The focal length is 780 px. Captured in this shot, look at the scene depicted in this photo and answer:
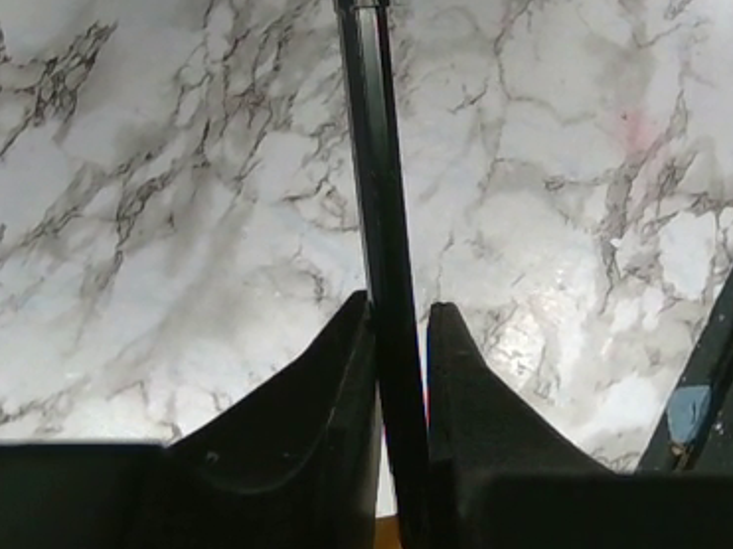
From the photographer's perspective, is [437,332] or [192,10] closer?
[437,332]

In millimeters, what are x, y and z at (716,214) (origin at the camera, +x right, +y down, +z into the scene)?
(219, -37, 466)

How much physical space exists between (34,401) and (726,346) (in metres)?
0.382

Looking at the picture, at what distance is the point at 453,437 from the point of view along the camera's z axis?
0.083 meters

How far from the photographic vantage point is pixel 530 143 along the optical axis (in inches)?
17.85

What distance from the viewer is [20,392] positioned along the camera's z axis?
387 millimetres

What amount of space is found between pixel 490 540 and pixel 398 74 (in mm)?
435

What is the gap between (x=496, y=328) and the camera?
0.430 meters

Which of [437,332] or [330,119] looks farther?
[330,119]

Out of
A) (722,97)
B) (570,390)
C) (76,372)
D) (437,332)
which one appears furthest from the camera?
(722,97)

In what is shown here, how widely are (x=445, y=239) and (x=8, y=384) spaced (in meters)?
0.231

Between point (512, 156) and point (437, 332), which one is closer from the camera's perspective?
point (437, 332)

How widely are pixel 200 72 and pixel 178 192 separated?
70 mm

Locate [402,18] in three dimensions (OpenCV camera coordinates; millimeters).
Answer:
(21, -153, 454)

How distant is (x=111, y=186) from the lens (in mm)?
411

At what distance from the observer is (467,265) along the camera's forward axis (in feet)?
1.423

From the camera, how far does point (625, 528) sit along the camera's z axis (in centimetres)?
3.2

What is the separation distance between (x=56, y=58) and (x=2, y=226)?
0.307 ft

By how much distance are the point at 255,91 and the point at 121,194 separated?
0.298 ft

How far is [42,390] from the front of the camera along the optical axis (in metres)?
0.389

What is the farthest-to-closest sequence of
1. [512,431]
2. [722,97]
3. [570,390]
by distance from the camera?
[722,97] > [570,390] > [512,431]

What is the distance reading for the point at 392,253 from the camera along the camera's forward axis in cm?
11.6

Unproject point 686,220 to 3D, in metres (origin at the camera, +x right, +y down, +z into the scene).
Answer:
(0.198, -0.033, 0.461)
